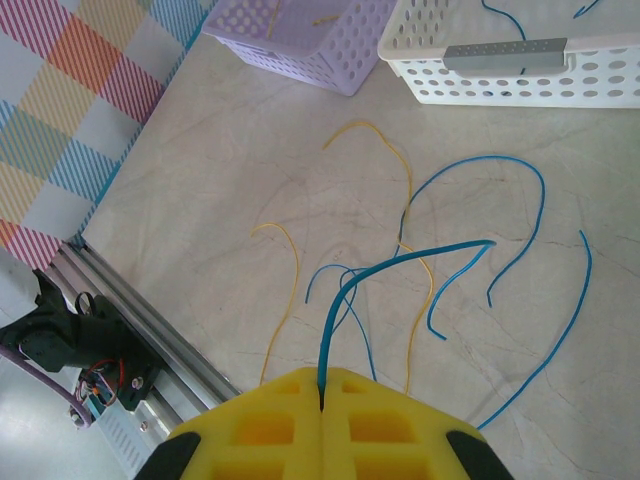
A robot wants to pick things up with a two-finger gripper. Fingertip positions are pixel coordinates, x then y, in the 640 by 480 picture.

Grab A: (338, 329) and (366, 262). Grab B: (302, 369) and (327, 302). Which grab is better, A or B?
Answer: A

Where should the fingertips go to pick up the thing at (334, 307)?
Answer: [[333, 283], [376, 298]]

